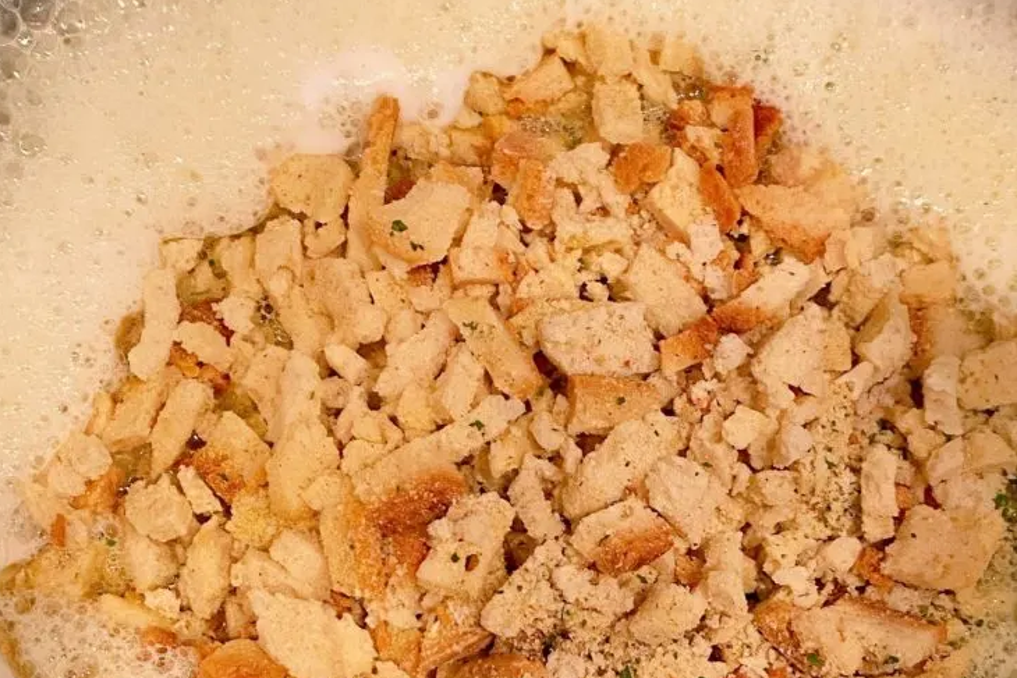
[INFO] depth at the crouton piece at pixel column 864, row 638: 8.8in
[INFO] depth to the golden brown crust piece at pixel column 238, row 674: 8.8in
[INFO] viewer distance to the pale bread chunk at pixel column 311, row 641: 8.7in
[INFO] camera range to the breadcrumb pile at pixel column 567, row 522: 8.9in
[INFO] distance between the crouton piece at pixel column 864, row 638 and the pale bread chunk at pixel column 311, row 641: 2.9in
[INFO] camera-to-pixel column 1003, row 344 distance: 9.2in
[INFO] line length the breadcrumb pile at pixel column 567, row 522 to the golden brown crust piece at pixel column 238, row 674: 1.9in
